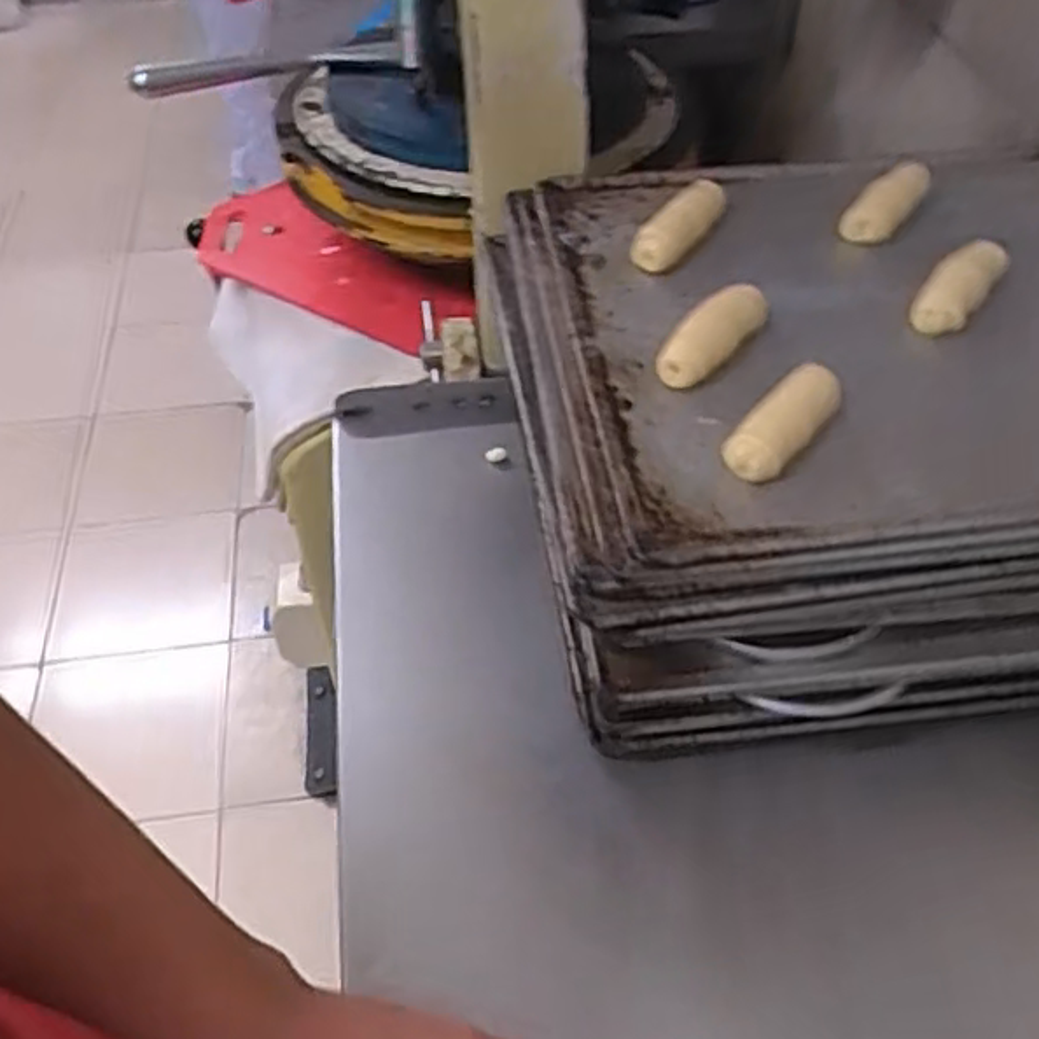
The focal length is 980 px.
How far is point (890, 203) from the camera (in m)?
0.634
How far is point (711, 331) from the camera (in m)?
0.541
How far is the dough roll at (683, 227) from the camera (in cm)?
62.2
